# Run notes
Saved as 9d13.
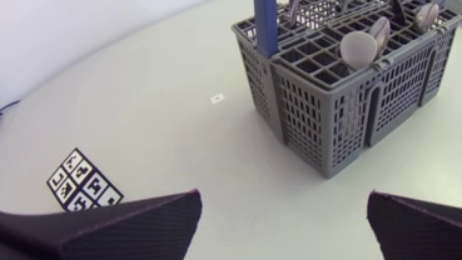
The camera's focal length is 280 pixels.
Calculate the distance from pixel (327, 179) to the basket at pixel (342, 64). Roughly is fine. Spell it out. twelve centimetres
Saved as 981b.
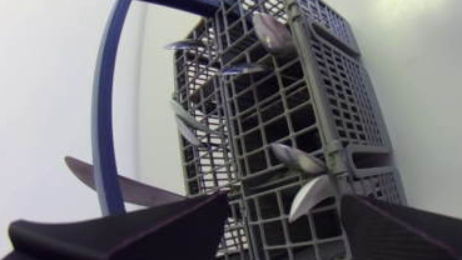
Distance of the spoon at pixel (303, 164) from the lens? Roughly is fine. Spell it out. thirteen centimetres
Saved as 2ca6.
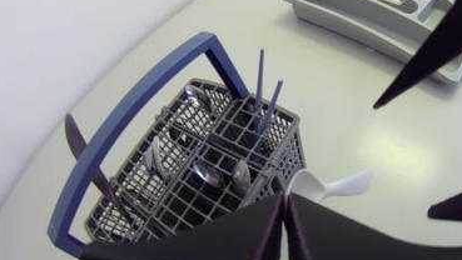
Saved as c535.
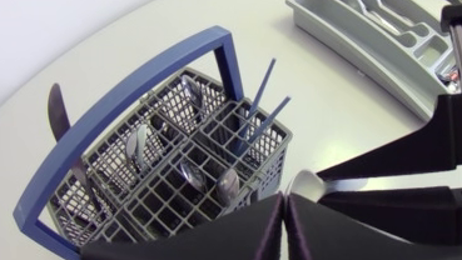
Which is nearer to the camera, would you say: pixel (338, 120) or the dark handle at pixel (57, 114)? the dark handle at pixel (57, 114)
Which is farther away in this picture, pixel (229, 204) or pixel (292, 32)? pixel (292, 32)
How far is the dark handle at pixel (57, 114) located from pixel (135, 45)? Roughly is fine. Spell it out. forty centimetres
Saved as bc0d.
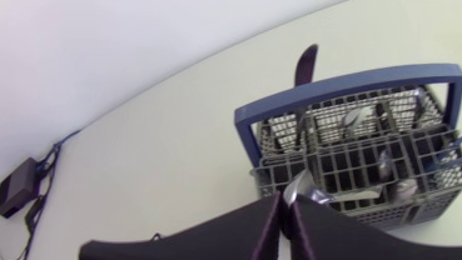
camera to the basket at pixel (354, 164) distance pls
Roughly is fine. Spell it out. twenty-seven centimetres
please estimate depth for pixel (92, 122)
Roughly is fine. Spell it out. seventy-five centimetres
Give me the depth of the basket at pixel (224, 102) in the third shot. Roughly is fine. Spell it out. thirty centimetres
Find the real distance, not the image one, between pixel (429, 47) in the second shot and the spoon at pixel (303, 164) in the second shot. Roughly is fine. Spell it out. eighteen centimetres
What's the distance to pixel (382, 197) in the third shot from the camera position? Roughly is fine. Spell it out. thirty centimetres
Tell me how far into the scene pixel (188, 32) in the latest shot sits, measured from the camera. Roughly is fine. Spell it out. sixty-three centimetres
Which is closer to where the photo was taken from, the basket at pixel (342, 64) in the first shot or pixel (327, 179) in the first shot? the basket at pixel (342, 64) in the first shot
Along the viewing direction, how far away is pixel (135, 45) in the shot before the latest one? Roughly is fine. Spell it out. fifty-three centimetres
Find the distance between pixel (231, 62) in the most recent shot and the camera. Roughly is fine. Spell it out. sixty-three centimetres
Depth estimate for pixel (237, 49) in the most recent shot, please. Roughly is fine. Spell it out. sixty-five centimetres
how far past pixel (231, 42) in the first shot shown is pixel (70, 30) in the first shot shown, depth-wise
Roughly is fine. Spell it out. ten centimetres
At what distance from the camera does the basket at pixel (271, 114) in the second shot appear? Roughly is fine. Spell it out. eighteen centimetres
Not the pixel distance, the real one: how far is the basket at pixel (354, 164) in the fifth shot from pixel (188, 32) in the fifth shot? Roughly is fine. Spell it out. fifty-one centimetres
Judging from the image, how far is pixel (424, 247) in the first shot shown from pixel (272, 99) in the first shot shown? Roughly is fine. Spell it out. twenty-two centimetres
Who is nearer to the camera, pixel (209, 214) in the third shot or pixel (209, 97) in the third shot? pixel (209, 214) in the third shot
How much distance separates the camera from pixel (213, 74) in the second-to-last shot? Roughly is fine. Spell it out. forty-seven centimetres
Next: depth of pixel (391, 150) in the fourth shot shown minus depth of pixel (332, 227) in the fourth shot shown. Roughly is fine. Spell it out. four centimetres
